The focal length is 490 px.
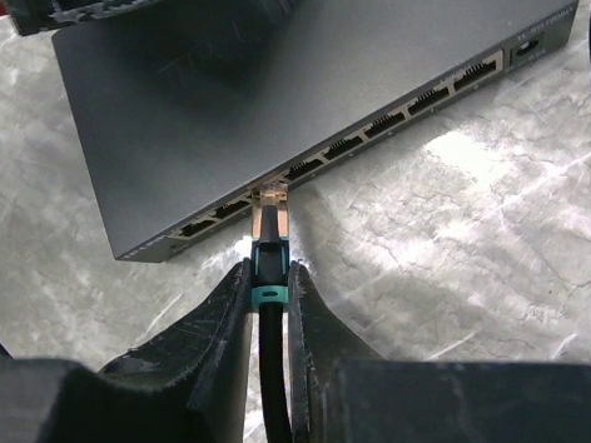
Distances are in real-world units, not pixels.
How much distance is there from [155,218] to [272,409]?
7.6 centimetres

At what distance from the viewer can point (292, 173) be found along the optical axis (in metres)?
0.163

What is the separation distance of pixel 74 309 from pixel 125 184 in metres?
0.070

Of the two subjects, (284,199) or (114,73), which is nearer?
(284,199)

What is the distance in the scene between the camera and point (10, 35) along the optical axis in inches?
9.58

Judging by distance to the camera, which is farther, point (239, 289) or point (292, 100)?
point (292, 100)

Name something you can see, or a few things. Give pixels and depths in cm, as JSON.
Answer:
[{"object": "switch", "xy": [291, 59], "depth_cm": 15.4}, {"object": "plug", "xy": [272, 248], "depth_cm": 14.6}]

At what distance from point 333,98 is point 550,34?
62 millimetres

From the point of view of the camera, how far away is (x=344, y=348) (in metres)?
0.085

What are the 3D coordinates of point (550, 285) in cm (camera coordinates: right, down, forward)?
(7.3, 1.9, 14.3)

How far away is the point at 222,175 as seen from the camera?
16.0 centimetres

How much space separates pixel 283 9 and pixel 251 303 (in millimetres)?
93

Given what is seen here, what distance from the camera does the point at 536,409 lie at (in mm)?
32

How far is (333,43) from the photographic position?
14.9 cm

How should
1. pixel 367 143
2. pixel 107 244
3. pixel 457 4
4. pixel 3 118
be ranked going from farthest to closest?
pixel 3 118 → pixel 107 244 → pixel 367 143 → pixel 457 4

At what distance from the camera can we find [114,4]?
0.114 meters

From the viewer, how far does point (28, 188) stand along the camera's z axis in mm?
227

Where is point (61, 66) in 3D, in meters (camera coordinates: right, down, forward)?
(-0.093, -0.062, 0.194)
